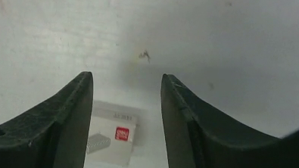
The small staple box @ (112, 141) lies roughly 0.062 m from the fingertips.
